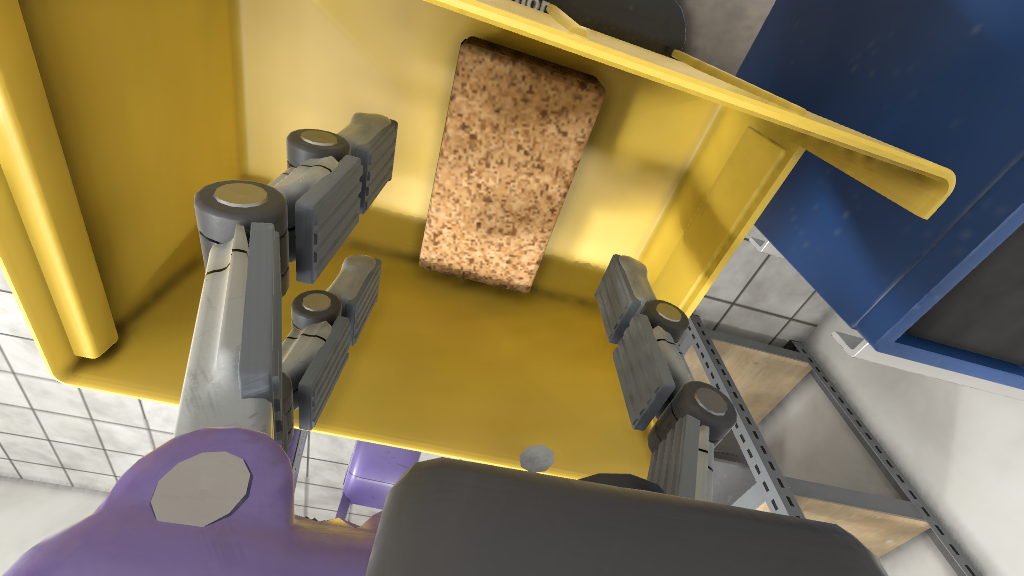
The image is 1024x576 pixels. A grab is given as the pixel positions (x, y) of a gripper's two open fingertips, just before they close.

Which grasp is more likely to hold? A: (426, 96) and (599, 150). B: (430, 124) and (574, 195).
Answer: A

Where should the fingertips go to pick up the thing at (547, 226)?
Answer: [[425, 99], [592, 169]]

